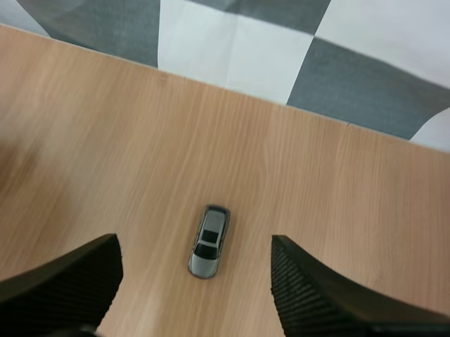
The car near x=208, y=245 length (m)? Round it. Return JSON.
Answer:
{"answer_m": 0.07}
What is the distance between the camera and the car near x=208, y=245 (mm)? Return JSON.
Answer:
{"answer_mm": 242}
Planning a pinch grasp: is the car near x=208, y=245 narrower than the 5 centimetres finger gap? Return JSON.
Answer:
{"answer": true}
